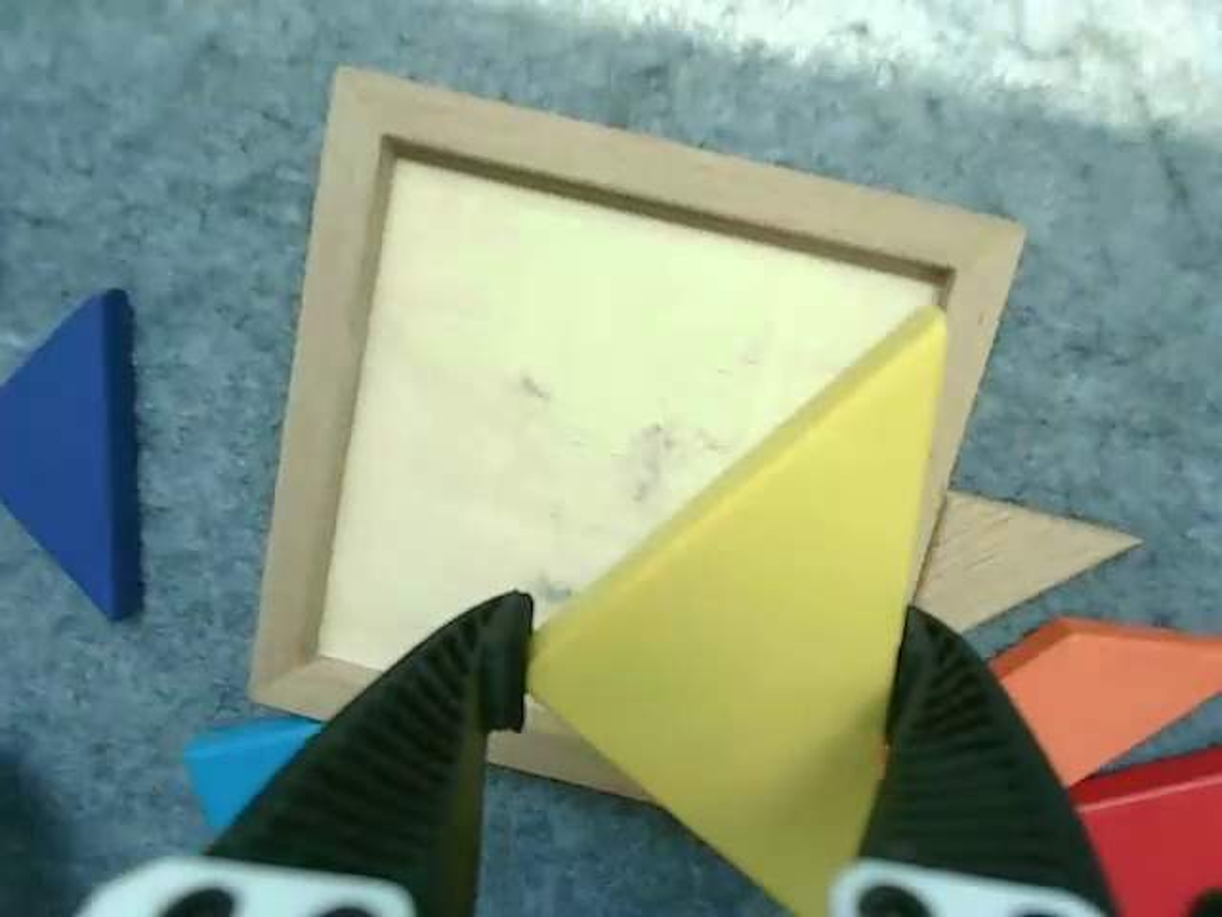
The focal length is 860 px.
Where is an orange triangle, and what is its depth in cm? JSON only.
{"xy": [1096, 686], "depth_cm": 15.7}
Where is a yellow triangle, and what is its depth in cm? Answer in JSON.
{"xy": [722, 663], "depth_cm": 10.8}
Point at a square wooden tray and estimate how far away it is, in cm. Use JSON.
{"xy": [562, 316], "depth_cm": 15.9}
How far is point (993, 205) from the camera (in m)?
0.152
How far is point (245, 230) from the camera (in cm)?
16.4
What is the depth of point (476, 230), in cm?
15.7
